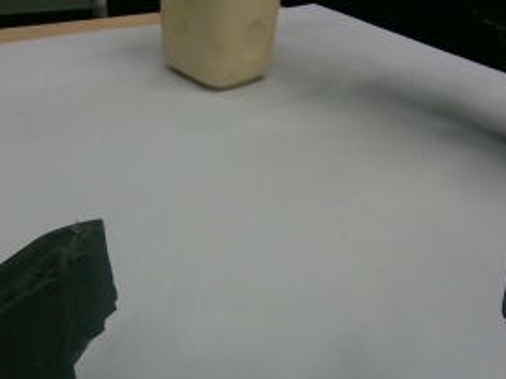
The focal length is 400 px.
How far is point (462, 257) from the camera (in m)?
0.237
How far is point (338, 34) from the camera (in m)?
0.549
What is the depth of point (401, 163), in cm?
30.9
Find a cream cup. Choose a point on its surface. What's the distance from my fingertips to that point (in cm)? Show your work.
Where the fingertips would meet: pixel (303, 248), depth: about 11.4 cm
Cream cup: pixel (218, 41), depth: about 32.3 cm
Forward = object depth - fingertip depth = 32.3 - 11.4 = 20.9 cm
Right of the fingertips: about -5.1 cm
Down from the fingertips: about -15.4 cm
Distance = sqrt(forward^2 + right^2 + down^2) = sqrt(20.9^2 + (-5.1)^2 + (-15.4)^2) = 26.5 cm
